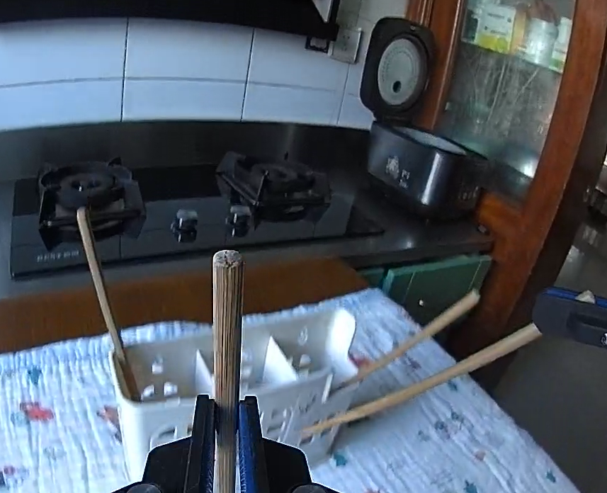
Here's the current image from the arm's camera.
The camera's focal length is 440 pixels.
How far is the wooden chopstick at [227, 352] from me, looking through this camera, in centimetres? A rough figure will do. Approx. 11 cm
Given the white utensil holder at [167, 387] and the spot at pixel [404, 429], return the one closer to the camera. The white utensil holder at [167, 387]
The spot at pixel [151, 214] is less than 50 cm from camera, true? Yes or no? No
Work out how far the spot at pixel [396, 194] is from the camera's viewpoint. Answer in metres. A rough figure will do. Approx. 1.12 m
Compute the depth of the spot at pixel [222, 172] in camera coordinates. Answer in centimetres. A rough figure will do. Approx. 105 cm
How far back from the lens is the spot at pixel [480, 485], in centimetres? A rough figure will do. Approx. 39 cm
